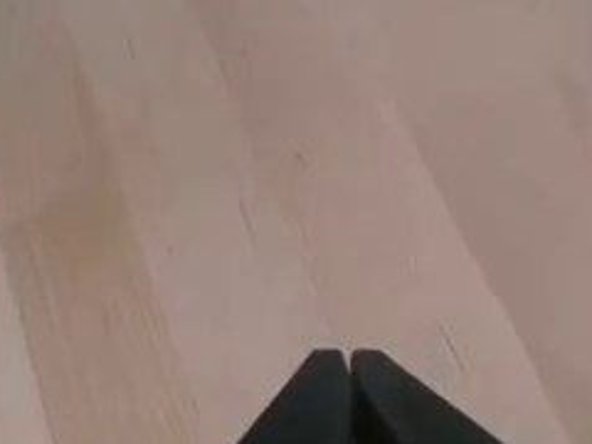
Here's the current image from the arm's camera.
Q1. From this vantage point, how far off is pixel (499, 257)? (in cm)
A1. Around 23.0 cm.

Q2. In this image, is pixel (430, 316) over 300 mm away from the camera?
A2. nope

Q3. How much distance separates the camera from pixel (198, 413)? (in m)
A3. Pixel (198, 413) sits about 0.231 m away.

